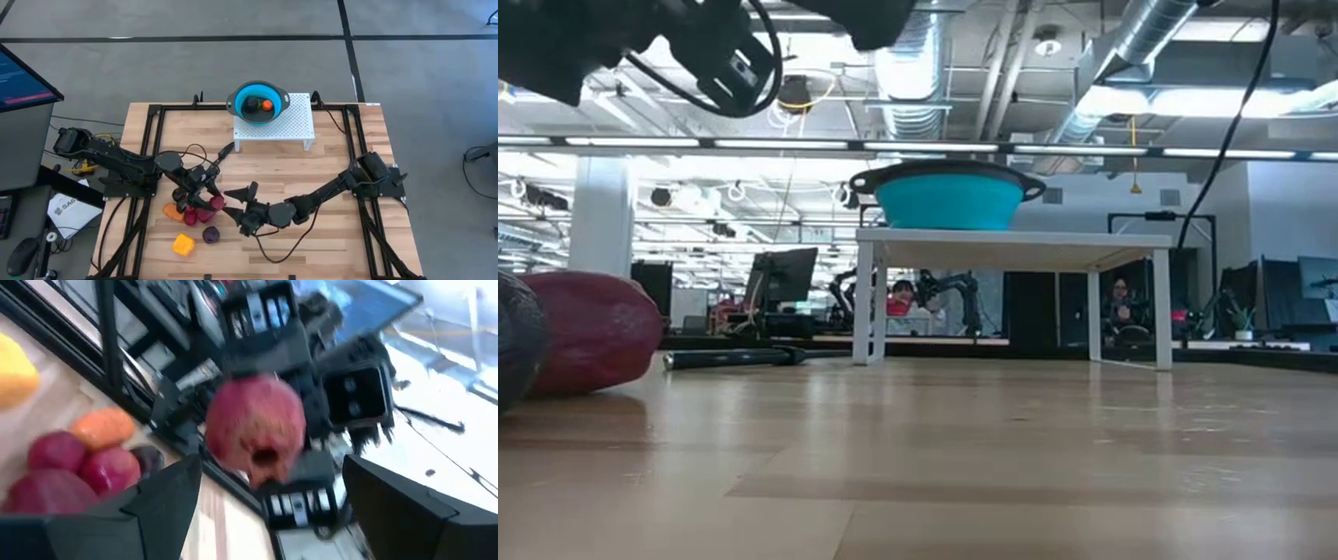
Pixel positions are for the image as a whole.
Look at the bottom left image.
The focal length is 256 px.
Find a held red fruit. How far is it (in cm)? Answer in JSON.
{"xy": [254, 431], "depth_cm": 9.5}
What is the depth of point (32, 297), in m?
0.36
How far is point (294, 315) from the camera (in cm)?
17.8
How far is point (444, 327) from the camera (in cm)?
342.1
